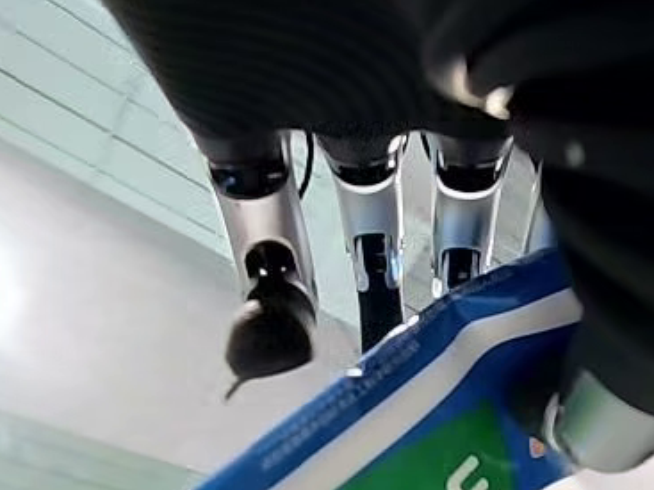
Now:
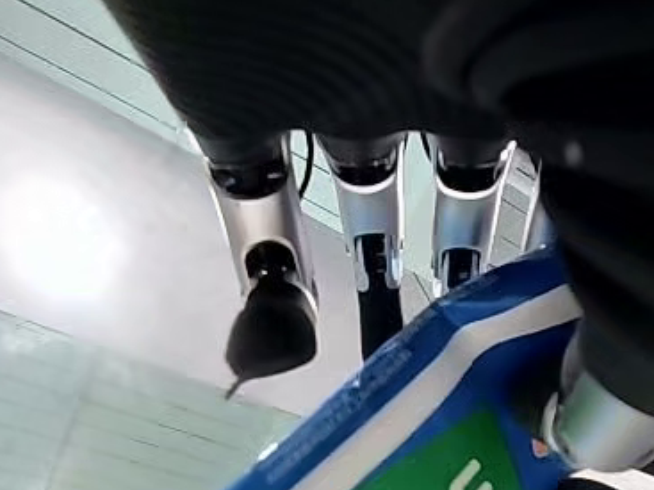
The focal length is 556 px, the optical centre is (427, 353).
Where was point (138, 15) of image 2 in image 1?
on the gripper
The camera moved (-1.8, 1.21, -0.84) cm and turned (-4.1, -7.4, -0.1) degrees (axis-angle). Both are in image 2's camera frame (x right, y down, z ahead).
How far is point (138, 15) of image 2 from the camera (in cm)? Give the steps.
Match in image 1: it moves with the camera, so can't triangulate
Depth ~ 6.6 cm
